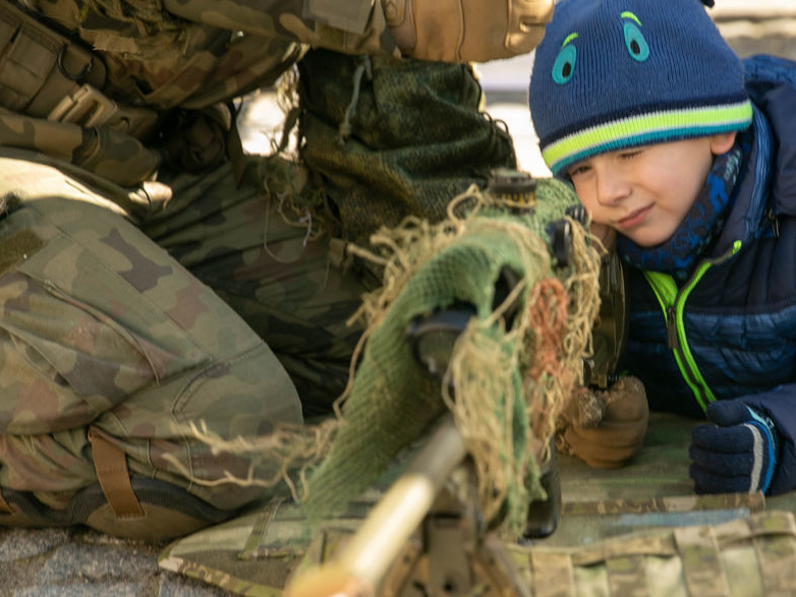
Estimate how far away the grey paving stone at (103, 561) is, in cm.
243.8
